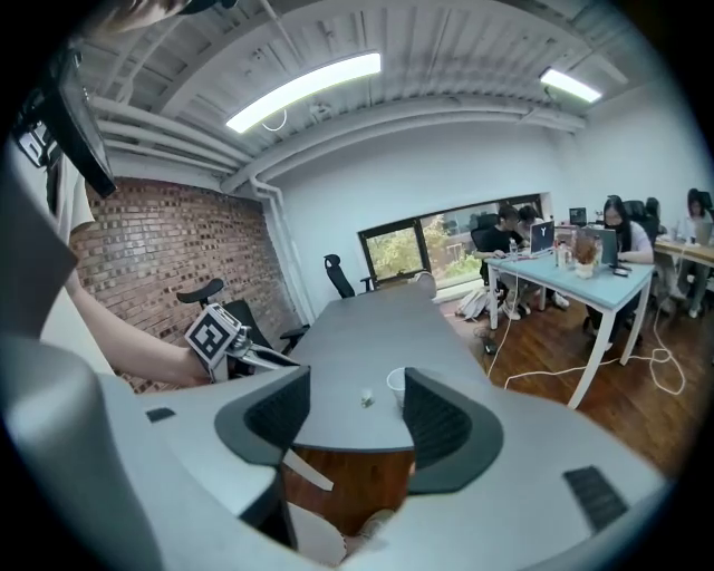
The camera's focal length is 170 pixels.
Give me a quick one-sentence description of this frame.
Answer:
A fisheye gripper view of an office with a long grey table, a brick wall on the left, and people working at desks on the right.
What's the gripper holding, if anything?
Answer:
nothing
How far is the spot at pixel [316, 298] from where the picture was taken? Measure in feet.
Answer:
8.5
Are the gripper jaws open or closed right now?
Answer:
open
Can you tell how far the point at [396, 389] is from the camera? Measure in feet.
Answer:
1.2
